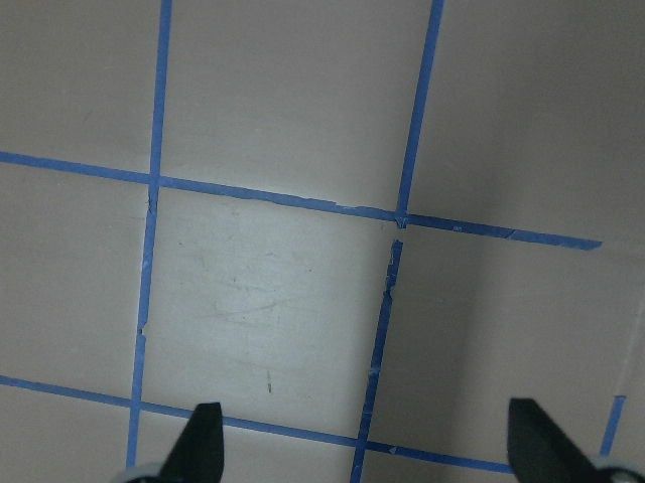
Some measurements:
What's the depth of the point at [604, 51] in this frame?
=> 404 millimeters
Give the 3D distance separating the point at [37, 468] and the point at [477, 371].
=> 490 millimeters
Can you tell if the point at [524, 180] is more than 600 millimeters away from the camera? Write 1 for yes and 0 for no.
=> 0
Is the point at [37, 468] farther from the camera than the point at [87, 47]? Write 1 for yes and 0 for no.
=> 1
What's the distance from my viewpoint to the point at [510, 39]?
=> 408 millimeters
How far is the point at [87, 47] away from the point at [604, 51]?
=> 465 millimeters
